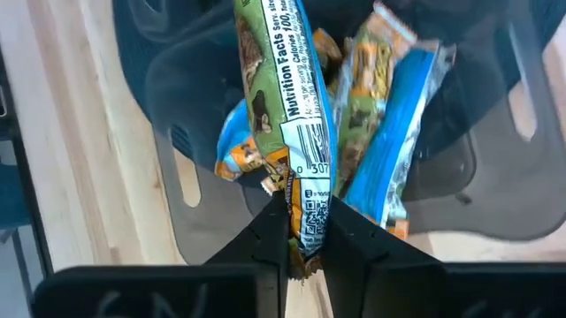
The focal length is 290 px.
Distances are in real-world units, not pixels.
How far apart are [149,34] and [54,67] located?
0.751 ft

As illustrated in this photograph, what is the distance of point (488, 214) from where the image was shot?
191mm

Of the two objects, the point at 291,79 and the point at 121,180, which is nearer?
the point at 291,79

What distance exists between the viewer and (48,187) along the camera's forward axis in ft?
1.101

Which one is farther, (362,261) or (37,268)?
(37,268)

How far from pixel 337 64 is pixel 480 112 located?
0.101 metres

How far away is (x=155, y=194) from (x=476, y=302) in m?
0.291

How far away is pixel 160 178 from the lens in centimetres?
28.2

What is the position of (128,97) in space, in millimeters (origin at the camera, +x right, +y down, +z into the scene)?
(-155, -61, 292)

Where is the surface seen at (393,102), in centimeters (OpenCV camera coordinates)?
(6.6, -3.2, 17.0)

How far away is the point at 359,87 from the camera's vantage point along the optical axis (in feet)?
0.559

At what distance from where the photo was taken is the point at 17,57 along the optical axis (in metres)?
0.345

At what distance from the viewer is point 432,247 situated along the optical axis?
0.203m

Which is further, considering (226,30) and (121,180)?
(121,180)

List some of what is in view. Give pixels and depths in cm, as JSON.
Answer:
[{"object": "bar", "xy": [304, 231], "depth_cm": 8.9}]

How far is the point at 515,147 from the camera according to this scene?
0.186 meters

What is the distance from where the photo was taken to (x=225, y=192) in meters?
0.230

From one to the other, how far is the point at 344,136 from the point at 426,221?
0.090 metres
